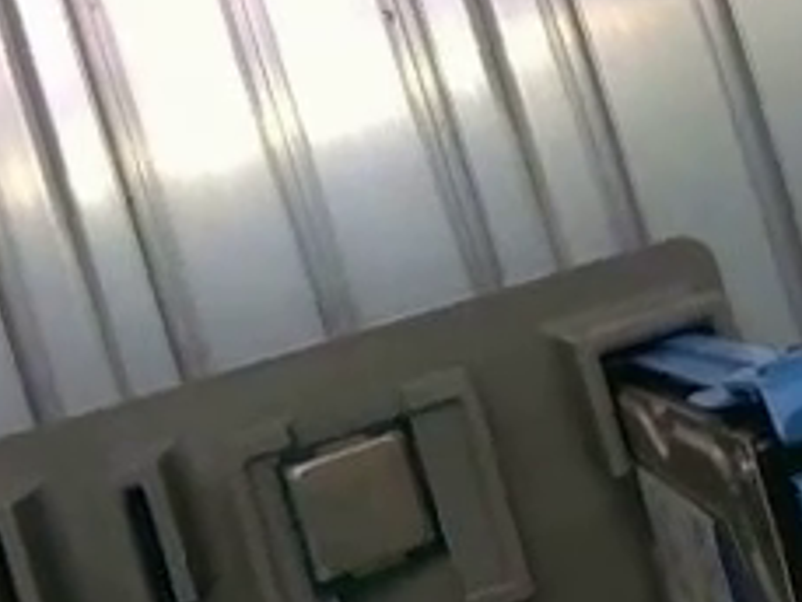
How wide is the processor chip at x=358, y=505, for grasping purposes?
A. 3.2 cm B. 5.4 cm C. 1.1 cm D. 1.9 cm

A

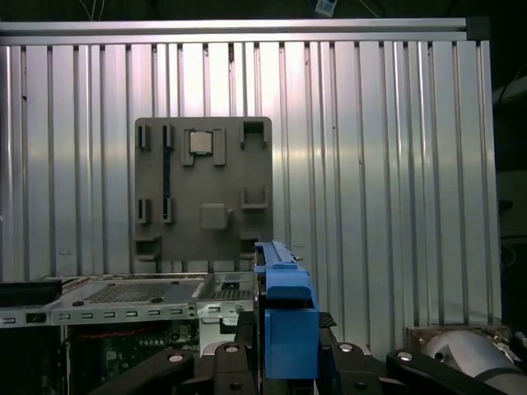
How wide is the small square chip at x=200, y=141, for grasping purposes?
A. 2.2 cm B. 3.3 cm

B

